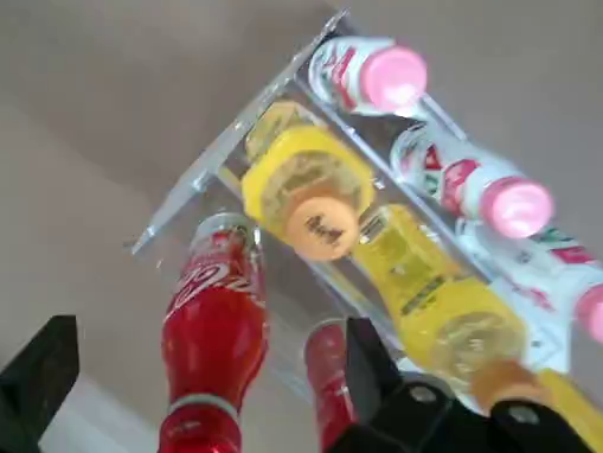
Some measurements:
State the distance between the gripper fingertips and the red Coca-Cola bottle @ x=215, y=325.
1.1cm
